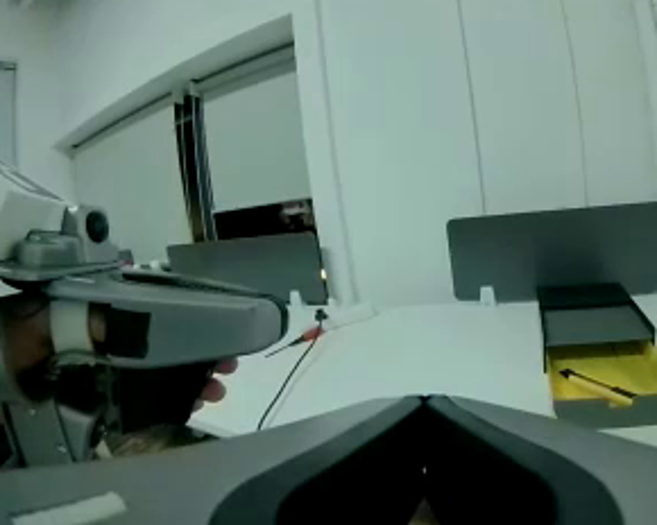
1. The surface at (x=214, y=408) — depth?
698 mm
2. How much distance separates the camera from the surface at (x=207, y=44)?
1280 mm
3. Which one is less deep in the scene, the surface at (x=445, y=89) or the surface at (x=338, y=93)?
the surface at (x=445, y=89)
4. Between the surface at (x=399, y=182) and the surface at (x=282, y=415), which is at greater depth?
the surface at (x=399, y=182)
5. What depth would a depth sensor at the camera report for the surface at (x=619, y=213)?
627 mm
